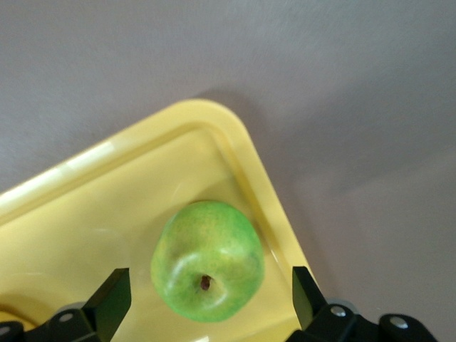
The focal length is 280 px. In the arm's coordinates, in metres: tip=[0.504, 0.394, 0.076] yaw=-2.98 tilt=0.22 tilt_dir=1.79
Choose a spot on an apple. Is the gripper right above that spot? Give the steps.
Apple: pixel (208, 260)
Where the gripper would land: (212, 260)
Gap right in the image ≈ -0.002 m
Gap up in the image ≈ 0.000 m
Image right, in the arm's axes = (cos(yaw), sin(yaw)) = (cos(-2.98), sin(-2.98)) = (-0.987, -0.161)
Image up, in the arm's axes = (-sin(yaw), cos(yaw)) = (0.161, -0.987)
Move = gap right × image right + gap up × image up = -0.002 × (-0.987, -0.161) + 0.000 × (0.161, -0.987) = (0.002, 0.000) m
Target = tip + move = (0.504, 0.394) + (0.002, 0.000) = (0.506, 0.394) m
Distance to move = √(0.002² + 0.000²) = 0.002 m
Lined up (within 0.02 m)? 0.002 < 0.02, so yes
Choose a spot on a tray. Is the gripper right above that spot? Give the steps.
Tray: pixel (85, 228)
Where the gripper would land: (212, 260)
Gap right in the image ≈ -0.109 m
Gap up in the image ≈ -0.011 m (as if seen from straight overhead; perspective puts the point's pixel above the landing spot)
Image right, in the arm's axes = (cos(yaw), sin(yaw)) = (cos(-2.98), sin(-2.98)) = (-0.987, -0.161)
Image up, in the arm's axes = (-sin(yaw), cos(yaw)) = (0.161, -0.987)
Move = gap right × image right + gap up × image up = -0.109 × (-0.987, -0.161) + (-0.011) × (0.161, -0.987) = (0.106, 0.028) m
Target = tip + move = (0.504, 0.394) + (0.106, 0.028) = (0.610, 0.422) m
Distance to move = √(0.106² + 0.028²) = 0.110 m
Lined up (within 0.02 m)? 0.110 ≥ 0.02, so no
